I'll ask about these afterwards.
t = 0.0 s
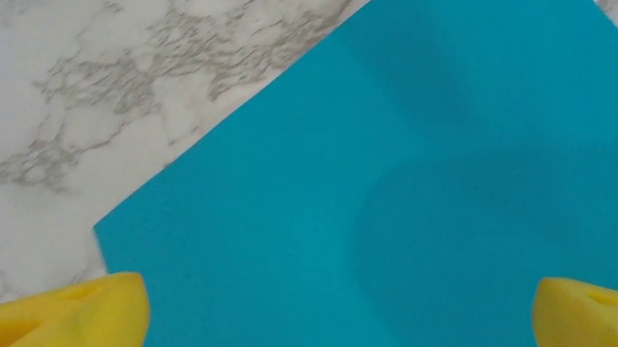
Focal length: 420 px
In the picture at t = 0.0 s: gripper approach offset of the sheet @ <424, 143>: 4 centimetres
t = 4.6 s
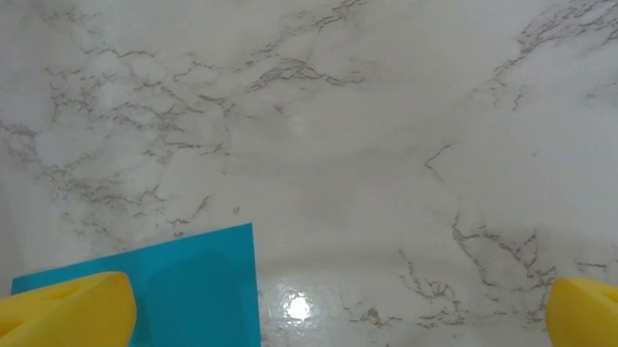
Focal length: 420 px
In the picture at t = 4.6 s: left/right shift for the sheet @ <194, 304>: Left 7 centimetres
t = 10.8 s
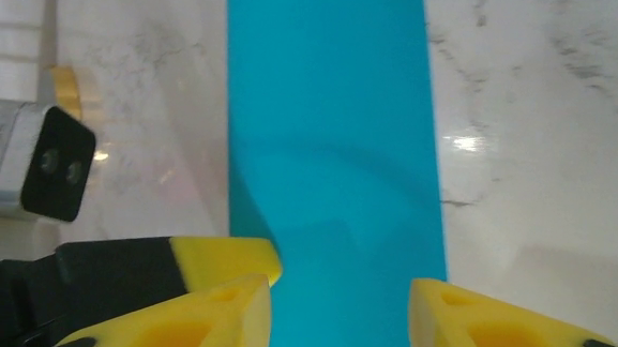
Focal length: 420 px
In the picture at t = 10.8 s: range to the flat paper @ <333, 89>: 15 centimetres
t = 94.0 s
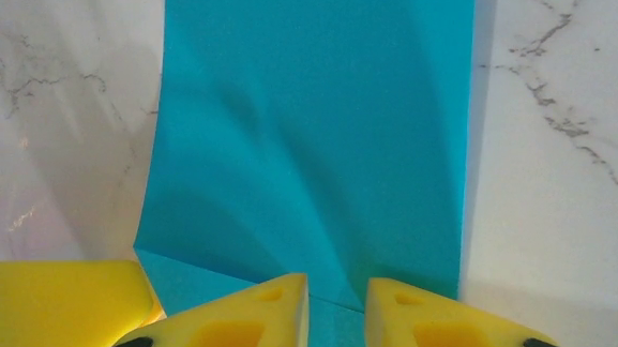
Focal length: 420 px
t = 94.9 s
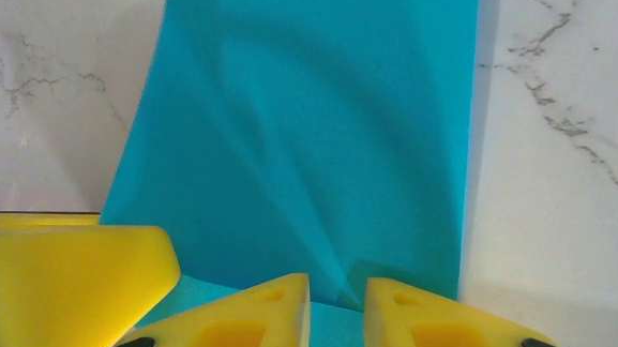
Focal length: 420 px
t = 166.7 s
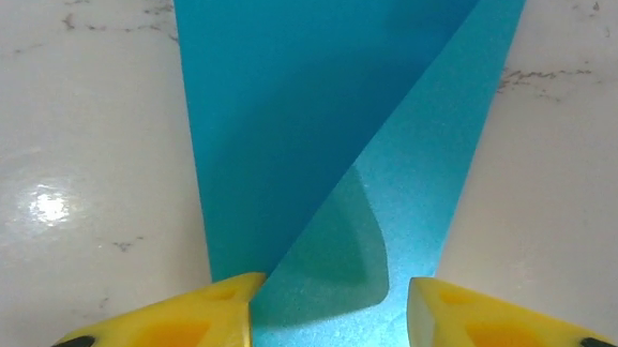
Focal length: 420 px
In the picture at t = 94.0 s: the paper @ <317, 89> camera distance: 10 centimetres
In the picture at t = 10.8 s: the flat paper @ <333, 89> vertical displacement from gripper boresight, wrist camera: Up 2 centimetres
